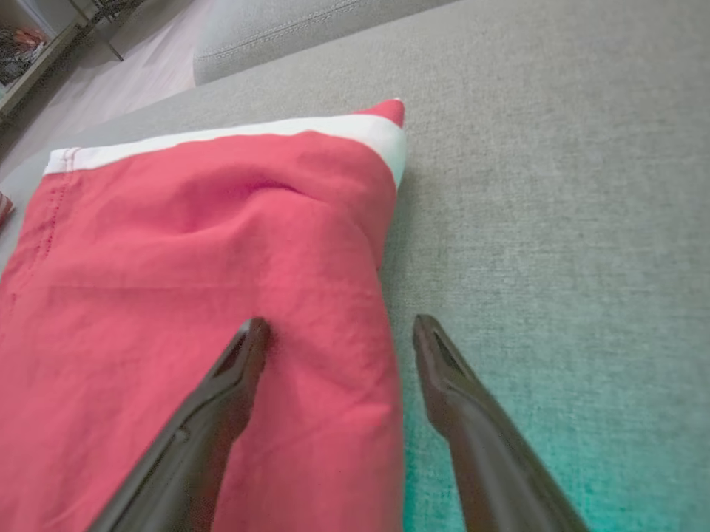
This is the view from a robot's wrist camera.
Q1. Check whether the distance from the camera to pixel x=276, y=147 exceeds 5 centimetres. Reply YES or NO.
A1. YES

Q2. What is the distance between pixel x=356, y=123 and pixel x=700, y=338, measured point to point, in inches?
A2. Around 4.7 inches, point to point.

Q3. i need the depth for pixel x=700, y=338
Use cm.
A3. Somewhere near 10.6 centimetres.

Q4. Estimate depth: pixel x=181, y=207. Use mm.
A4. Depth: 121 millimetres.

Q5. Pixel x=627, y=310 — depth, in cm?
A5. Maybe 11.5 centimetres.

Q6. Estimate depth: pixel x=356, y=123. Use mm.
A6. Around 123 millimetres.

